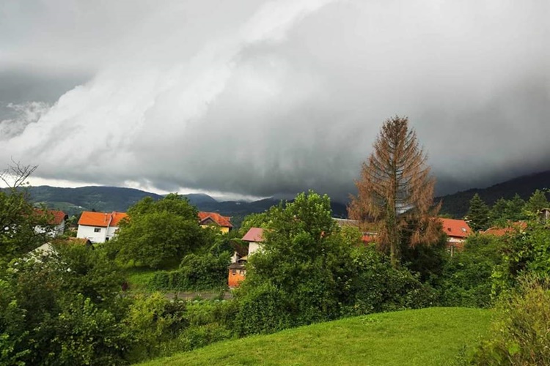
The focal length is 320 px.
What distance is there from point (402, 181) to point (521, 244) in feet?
47.0

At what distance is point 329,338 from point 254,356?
3039 millimetres

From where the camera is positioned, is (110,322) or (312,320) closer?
(110,322)

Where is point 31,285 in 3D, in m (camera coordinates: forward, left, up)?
(11.91, 9.00, -3.78)

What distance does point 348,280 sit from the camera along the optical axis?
17.7 meters

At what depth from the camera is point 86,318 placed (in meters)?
11.7

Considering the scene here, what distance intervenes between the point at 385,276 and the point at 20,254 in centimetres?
1954

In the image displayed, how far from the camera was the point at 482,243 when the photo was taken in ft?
101

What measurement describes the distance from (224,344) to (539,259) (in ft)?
34.4

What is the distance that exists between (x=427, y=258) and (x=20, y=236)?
2607 cm

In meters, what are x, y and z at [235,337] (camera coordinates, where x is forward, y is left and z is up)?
(15.76, 1.95, -7.57)

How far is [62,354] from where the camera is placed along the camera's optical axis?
1087 centimetres

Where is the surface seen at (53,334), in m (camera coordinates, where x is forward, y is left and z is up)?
(11.30, 7.77, -5.30)

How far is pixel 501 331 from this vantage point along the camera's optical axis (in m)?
4.80

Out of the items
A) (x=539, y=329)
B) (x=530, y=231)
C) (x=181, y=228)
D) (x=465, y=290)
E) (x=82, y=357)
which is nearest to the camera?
(x=539, y=329)

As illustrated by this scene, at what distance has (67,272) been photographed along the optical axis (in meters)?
16.4

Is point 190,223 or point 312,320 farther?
point 190,223

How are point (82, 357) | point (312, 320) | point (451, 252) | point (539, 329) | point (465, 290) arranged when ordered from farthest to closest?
point (451, 252)
point (465, 290)
point (312, 320)
point (82, 357)
point (539, 329)

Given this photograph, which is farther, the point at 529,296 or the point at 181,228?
the point at 181,228

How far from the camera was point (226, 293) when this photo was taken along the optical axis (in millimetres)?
40656

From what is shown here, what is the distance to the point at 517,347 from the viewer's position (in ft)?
13.9

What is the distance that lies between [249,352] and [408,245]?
16.7 metres

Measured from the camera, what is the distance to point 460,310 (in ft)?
50.7
